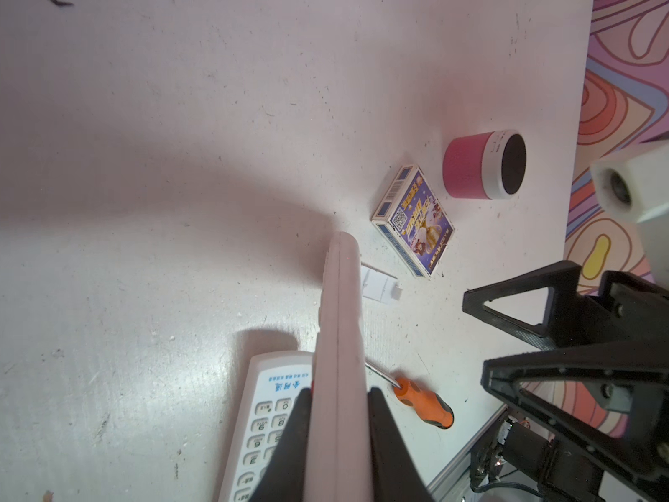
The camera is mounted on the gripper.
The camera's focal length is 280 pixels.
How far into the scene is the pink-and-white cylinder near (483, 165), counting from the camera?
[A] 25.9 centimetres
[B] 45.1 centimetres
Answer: [A]
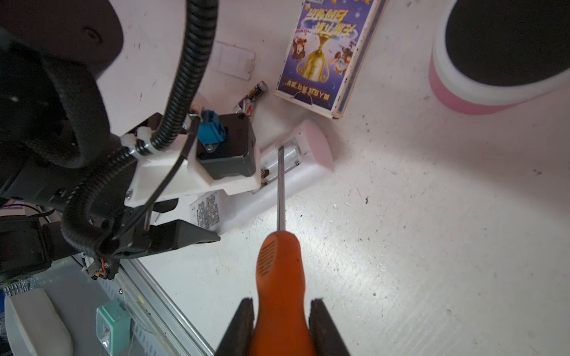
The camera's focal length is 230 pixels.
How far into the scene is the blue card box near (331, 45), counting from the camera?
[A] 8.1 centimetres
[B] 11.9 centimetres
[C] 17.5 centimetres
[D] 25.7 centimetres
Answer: [C]
